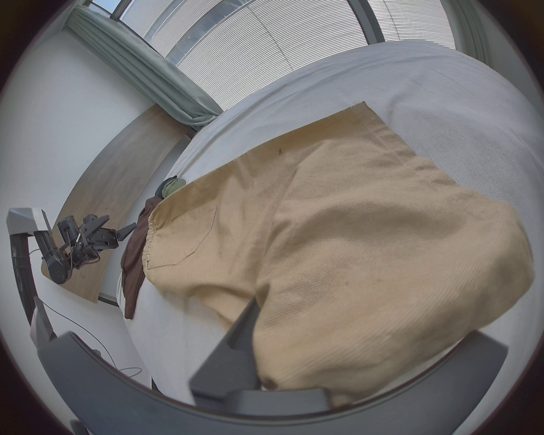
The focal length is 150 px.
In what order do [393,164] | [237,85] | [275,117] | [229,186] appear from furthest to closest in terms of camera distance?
[237,85] > [275,117] > [229,186] > [393,164]

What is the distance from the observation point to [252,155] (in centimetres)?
21.4

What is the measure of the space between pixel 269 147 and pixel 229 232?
0.443 feet

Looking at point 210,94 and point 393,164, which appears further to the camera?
point 210,94

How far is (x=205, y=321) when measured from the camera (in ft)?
0.474

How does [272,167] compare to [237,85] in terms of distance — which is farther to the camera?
[237,85]

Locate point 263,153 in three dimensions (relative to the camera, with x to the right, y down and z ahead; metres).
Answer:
(-0.013, -0.096, 0.208)

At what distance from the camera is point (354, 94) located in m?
0.202

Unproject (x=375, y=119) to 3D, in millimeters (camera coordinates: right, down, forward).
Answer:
(141, -132, 149)

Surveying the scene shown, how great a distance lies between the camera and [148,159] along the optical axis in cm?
79.9

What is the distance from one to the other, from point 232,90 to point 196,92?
29.1cm

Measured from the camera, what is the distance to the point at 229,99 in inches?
38.90

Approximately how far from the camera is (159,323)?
0.191 meters

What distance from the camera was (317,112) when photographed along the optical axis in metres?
0.230

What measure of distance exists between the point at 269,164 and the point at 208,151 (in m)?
0.413

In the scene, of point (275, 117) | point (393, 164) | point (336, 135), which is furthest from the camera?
point (275, 117)

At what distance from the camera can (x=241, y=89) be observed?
0.916 metres

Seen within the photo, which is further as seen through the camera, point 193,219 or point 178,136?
point 178,136

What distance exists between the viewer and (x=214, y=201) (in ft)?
0.773

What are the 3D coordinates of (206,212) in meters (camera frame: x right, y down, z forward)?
(-0.115, -0.010, 0.246)

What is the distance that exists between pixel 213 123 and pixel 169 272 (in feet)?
3.608

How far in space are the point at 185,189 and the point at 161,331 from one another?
0.264 m
